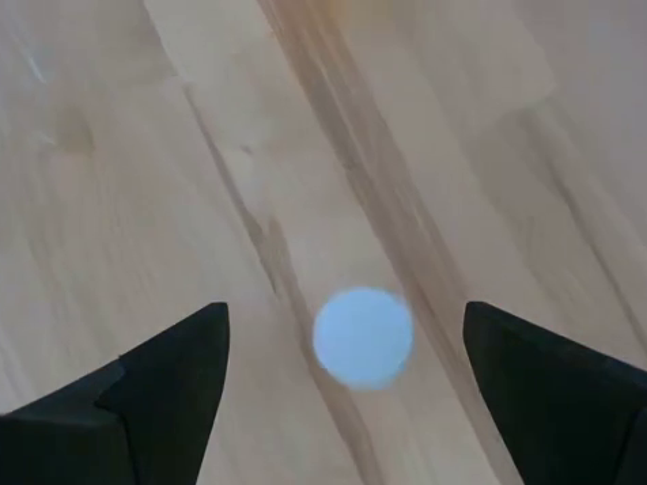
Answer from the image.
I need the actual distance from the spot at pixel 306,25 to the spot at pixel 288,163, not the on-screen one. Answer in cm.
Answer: Approx. 6.2 centimeters.
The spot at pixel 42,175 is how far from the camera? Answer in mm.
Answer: Approx. 194 millimeters.
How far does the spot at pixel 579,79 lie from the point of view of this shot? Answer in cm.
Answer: Approx. 17.7 centimeters.
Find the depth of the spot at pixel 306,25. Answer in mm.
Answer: Approx. 190 millimeters.
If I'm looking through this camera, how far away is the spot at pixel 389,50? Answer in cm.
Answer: Approx. 18.5 centimeters.
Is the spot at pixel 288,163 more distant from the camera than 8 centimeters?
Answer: Yes.
